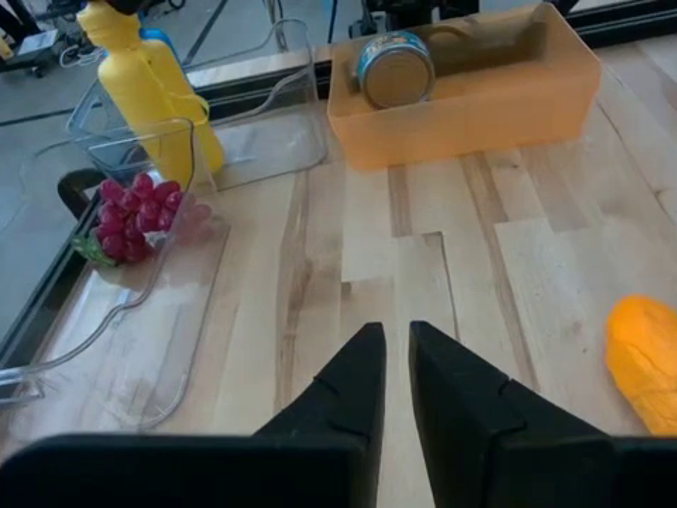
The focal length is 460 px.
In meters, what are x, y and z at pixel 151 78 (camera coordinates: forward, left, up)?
(0.423, 0.171, 0.161)

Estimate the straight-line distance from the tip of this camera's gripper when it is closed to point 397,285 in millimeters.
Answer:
256

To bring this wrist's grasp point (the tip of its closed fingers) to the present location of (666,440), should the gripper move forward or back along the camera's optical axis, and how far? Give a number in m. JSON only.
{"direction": "back", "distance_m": 0.074}

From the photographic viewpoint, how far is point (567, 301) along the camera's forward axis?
316 mm

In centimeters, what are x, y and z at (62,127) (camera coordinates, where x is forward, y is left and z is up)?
(302.9, 179.5, 82.3)

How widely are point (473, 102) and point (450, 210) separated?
104mm

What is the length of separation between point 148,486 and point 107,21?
0.457 m

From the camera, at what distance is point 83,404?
352mm

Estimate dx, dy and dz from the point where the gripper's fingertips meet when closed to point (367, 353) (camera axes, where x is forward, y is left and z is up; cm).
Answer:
(-2.3, 0.9, 0.1)

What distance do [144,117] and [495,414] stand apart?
45.2cm

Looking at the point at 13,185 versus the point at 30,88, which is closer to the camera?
the point at 13,185

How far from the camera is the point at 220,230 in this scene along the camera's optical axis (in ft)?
1.518

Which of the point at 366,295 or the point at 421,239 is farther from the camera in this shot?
the point at 421,239

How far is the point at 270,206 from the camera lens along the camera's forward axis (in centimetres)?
47.2

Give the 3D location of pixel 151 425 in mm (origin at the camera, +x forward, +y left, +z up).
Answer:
(326, 132, -122)

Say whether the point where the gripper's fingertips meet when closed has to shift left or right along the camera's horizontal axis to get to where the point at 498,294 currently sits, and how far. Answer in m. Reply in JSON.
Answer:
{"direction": "right", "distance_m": 0.105}

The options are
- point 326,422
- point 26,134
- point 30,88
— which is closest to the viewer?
point 326,422

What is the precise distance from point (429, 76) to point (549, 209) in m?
0.210

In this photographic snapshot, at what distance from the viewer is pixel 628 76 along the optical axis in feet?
1.604

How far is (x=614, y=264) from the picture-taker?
1.078 ft

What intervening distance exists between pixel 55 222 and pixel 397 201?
1.287 ft

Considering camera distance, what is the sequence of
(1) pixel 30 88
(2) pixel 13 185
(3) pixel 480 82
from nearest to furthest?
(3) pixel 480 82, (2) pixel 13 185, (1) pixel 30 88

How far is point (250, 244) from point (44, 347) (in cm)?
19.8

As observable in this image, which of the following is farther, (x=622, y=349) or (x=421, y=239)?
(x=421, y=239)

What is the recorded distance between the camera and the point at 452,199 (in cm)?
41.7

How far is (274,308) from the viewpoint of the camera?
1.233 ft

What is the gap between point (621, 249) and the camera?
336 mm
